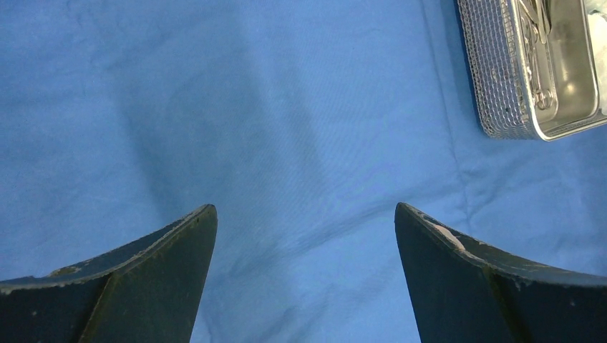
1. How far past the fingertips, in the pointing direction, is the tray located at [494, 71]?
approximately 8.6 inches
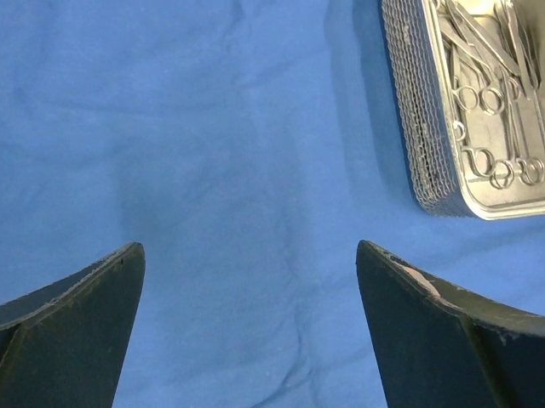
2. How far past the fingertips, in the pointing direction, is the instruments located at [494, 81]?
approximately 9.9 inches
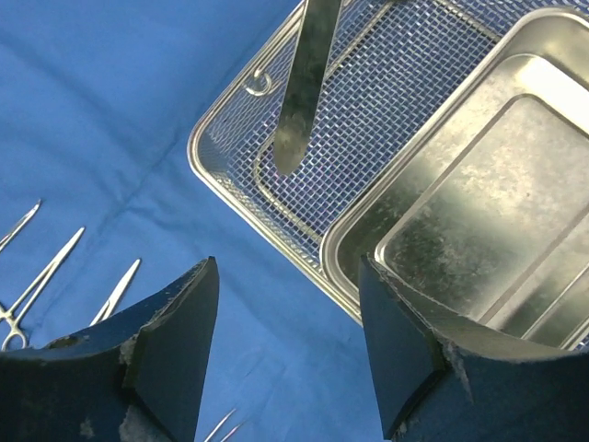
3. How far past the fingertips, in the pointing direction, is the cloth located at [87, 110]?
approximately 8.5 inches
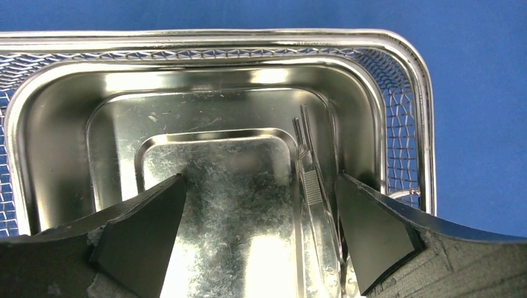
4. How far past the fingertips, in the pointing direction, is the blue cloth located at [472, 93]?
approximately 2.8 inches
